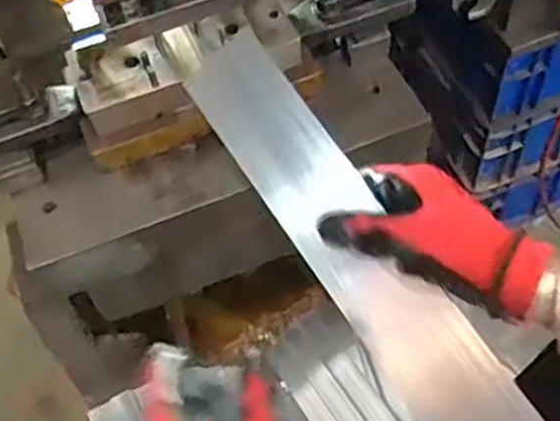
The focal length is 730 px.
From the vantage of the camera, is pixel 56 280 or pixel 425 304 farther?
pixel 56 280

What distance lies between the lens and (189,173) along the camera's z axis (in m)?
0.617

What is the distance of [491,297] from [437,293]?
0.122 ft

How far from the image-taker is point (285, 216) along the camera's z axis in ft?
1.582

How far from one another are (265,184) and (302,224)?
0.039 m

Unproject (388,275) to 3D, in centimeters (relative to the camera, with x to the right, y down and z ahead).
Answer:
(6.7, 4.0, 45.5)

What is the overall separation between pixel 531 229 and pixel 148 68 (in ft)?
3.036

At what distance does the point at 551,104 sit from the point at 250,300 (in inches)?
21.74

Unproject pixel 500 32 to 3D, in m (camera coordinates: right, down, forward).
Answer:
(0.272, -0.220, 0.885)

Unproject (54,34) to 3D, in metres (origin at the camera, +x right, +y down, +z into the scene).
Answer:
(-0.222, -0.173, 0.714)

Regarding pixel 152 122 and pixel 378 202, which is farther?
pixel 152 122

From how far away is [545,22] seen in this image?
2.888 ft

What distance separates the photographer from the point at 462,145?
1.196m

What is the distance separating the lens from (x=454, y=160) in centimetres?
123.2

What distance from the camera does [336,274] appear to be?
1.546 feet

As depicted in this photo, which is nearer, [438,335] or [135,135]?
[438,335]

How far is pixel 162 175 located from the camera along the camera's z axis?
62.0 centimetres

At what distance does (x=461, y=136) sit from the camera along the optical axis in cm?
118.1

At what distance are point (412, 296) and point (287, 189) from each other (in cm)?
10.7

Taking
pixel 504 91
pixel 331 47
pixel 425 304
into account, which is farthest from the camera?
pixel 504 91

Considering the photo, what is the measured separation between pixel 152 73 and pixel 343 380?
12.13 inches

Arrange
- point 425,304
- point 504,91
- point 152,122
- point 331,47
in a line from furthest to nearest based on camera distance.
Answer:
point 504,91 → point 331,47 → point 152,122 → point 425,304

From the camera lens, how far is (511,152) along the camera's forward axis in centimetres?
114.4
